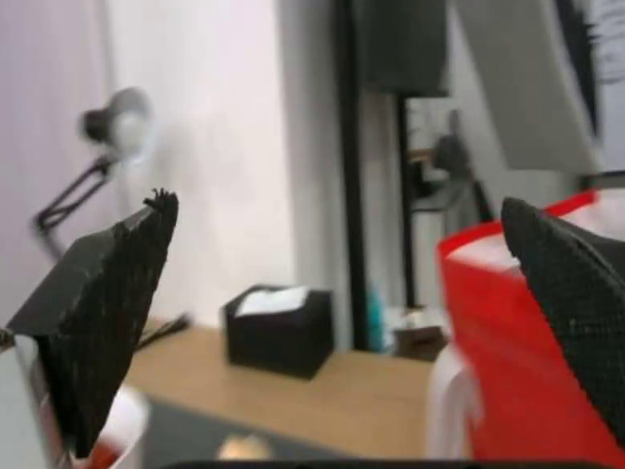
1. wondering how long the black tissue box at (280, 327) is
A rough figure will do.
Roughly 0.22m
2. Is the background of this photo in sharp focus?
No, the background is noticeably blurry.
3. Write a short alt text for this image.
A blurry view between two dark gripper fingers of a desk with a lamp, a black box and a red and white container.
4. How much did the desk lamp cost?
The photo can't show what the lamp cost, so I can't tell.
